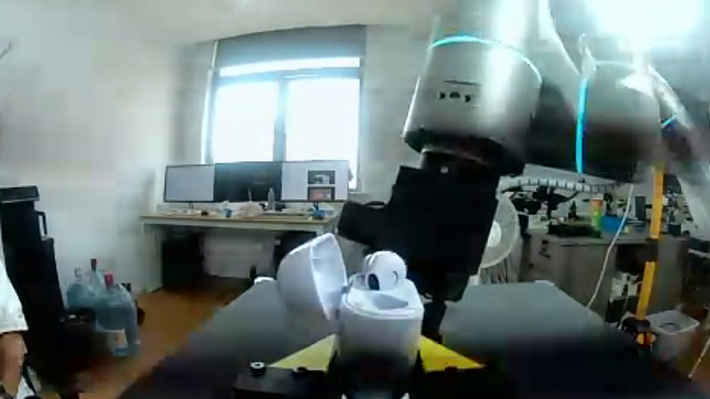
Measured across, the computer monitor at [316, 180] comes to 13.0 inches.
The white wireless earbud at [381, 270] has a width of 0.6 inches.
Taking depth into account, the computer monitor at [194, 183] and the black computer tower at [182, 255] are 28.8 inches apart.
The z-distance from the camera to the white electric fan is 46.0 inches.
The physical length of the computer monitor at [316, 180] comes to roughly 21.7 inches.
